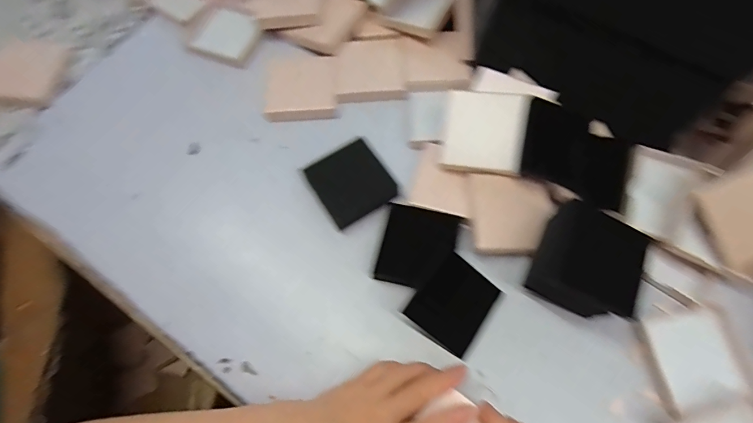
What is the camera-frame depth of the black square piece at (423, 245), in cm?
38.0
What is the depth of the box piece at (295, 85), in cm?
44.2
